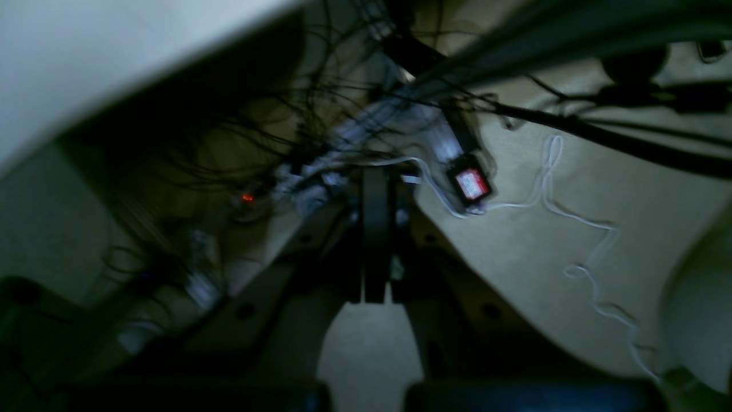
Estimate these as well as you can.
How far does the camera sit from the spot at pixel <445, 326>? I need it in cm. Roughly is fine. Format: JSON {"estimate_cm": 7}
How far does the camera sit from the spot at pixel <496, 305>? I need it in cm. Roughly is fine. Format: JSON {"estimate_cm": 6}
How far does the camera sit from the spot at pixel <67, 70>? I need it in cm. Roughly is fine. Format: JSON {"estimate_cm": 16}
